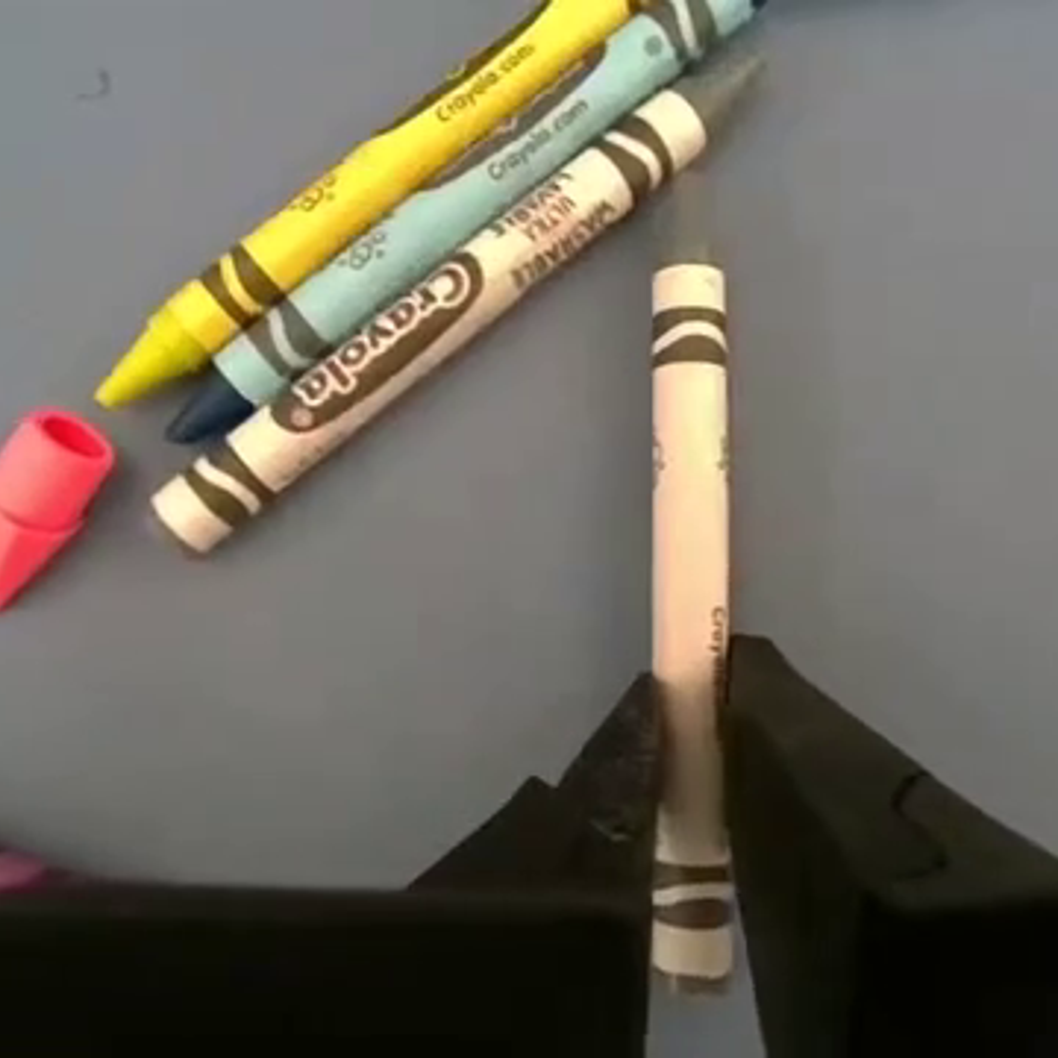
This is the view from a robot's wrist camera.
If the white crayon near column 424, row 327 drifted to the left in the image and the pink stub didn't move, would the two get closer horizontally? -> Yes.
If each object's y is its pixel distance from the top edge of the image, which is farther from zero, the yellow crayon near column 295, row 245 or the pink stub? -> The pink stub.
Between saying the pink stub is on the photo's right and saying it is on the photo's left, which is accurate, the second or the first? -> The second.
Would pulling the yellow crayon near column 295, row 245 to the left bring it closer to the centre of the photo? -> No.
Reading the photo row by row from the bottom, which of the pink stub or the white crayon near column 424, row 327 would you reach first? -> The pink stub.
